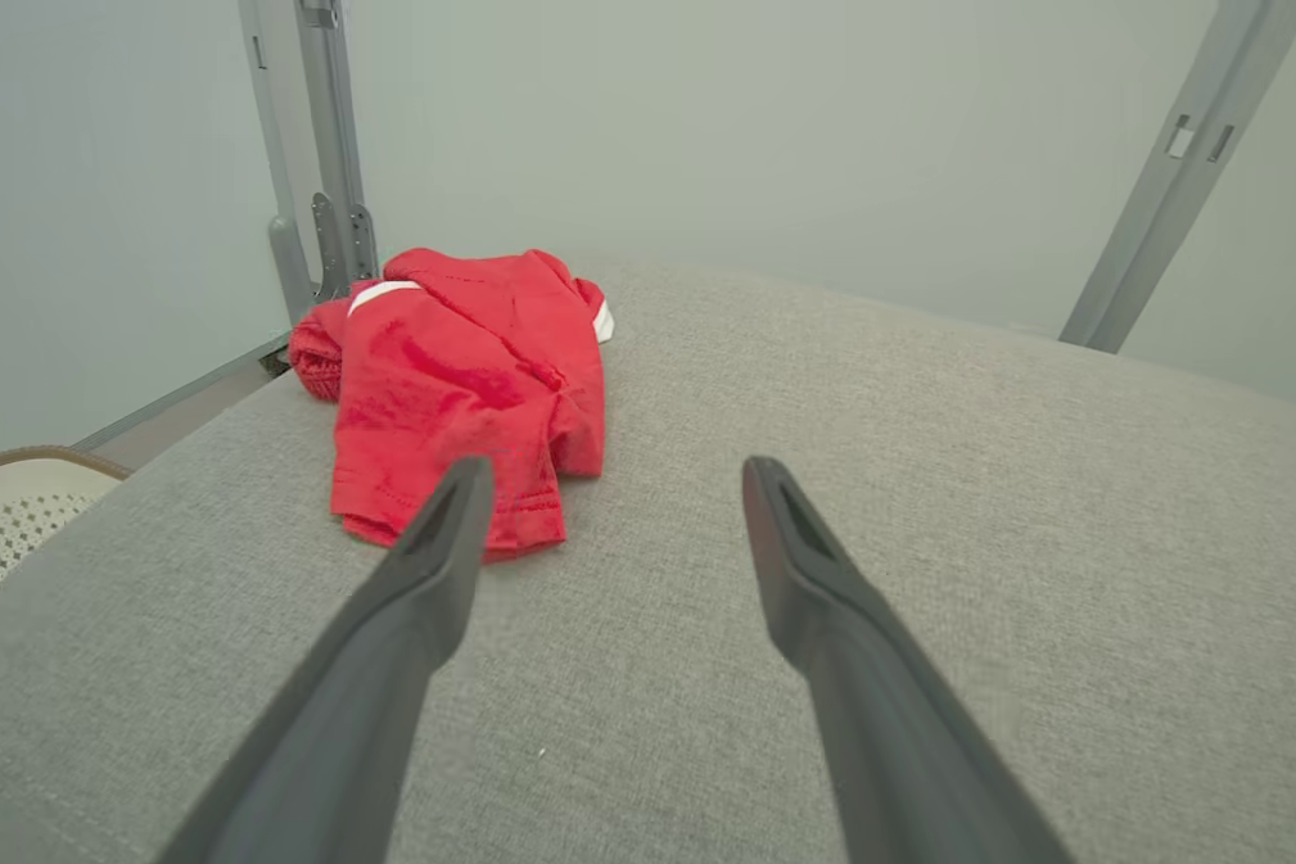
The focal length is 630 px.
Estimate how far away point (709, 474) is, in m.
0.275
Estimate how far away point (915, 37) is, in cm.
61.5
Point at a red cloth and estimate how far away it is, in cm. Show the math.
Location: (452, 357)
Edges: (339, 403), (603, 403)
Apparent size = 603 - 339 = 264 px
True size ≈ 11.4 cm
Distance from the camera = focal length × true size / apparent size = 630 × 11.4 / 264 = 27.2 cm
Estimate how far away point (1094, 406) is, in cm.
34.2
